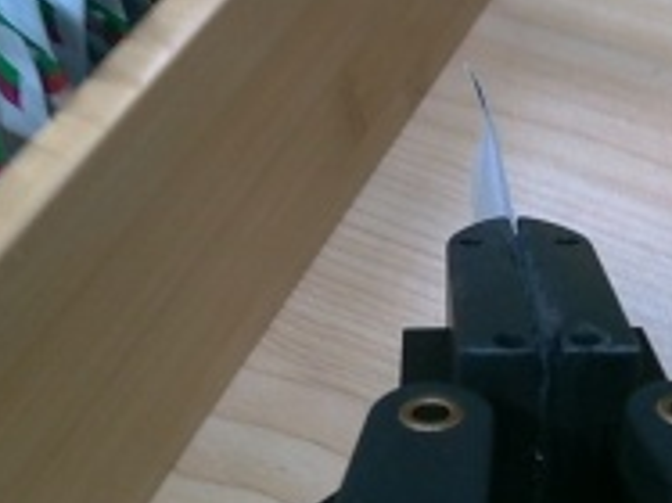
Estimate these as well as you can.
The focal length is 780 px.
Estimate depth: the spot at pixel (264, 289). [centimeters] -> 18.5 centimeters
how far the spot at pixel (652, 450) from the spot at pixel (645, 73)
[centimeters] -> 15.9 centimeters
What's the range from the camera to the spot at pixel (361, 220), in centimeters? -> 20.0 centimeters
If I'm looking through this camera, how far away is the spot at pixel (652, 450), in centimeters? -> 6.4 centimeters
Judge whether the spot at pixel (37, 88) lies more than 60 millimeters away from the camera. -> Yes
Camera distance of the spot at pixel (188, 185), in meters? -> 0.154 meters
